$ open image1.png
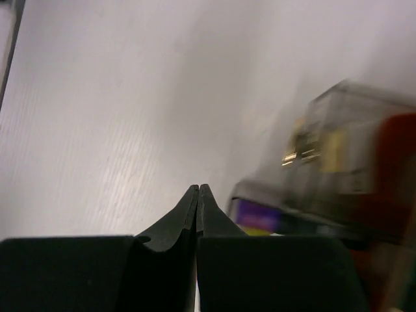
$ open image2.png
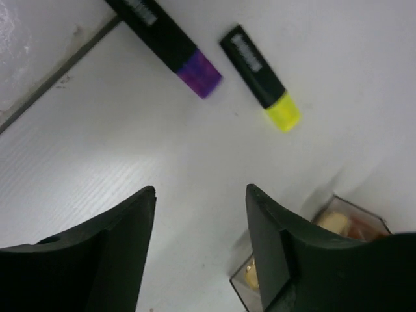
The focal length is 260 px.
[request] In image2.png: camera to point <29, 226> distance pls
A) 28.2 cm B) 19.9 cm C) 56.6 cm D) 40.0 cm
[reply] B
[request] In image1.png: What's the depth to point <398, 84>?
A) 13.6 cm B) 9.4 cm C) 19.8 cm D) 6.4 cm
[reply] C
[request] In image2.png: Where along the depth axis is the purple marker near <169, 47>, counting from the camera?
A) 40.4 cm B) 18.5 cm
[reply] B
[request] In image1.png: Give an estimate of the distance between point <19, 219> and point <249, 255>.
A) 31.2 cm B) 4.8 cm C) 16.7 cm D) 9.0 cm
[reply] A
